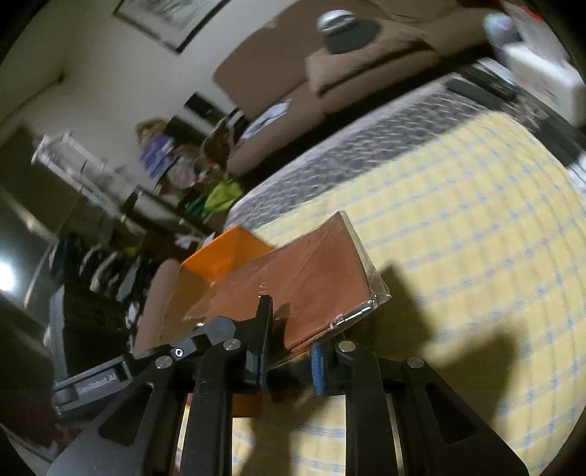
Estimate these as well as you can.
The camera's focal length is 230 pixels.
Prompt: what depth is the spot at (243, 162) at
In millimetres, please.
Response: 1115 millimetres.

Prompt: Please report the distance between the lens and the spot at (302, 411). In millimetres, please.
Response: Around 217 millimetres.

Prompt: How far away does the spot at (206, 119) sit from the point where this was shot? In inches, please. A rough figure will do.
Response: Estimated at 62 inches.

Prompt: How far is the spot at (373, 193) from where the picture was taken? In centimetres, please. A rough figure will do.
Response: The spot at (373, 193) sits about 33 centimetres away.

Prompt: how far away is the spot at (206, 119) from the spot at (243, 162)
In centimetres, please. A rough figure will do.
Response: Looks like 88 centimetres.

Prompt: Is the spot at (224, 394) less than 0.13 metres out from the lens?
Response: Yes.

